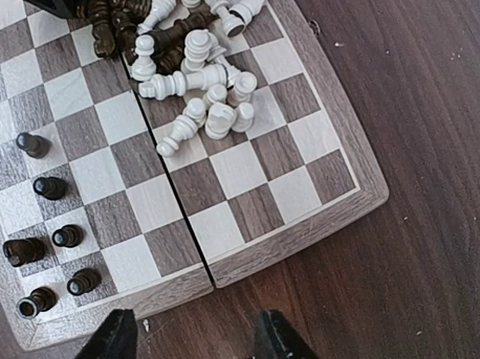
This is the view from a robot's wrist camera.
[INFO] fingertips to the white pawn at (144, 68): left: 30 mm, up: 40 mm, forward: 152 mm
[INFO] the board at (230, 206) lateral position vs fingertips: right: 24 mm
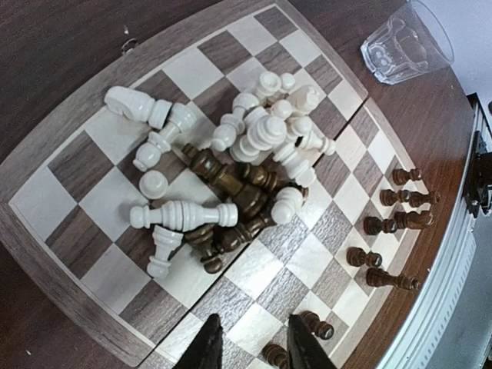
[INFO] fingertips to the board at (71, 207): left: 102 mm, up: 30 mm, forward: 41 mm
